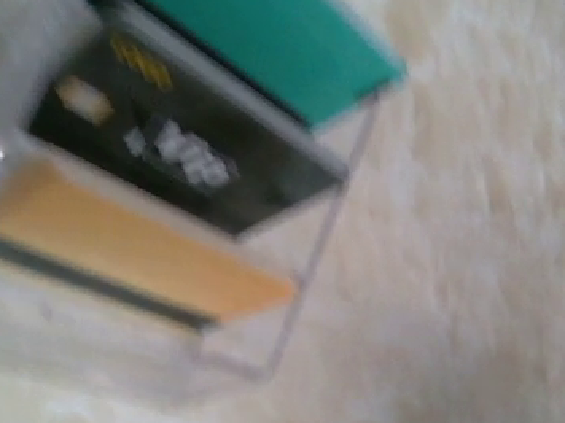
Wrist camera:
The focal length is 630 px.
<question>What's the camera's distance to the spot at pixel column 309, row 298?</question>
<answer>Depth: 27.8 cm.</answer>
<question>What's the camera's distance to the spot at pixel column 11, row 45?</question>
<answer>Depth: 19.5 cm.</answer>
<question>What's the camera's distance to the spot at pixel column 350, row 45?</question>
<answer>Depth: 18.6 cm.</answer>
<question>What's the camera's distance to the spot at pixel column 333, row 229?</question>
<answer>Depth: 29.2 cm.</answer>
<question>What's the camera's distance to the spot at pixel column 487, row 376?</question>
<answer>Depth: 38.9 cm.</answer>
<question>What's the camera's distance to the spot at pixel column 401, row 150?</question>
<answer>Depth: 33.3 cm.</answer>
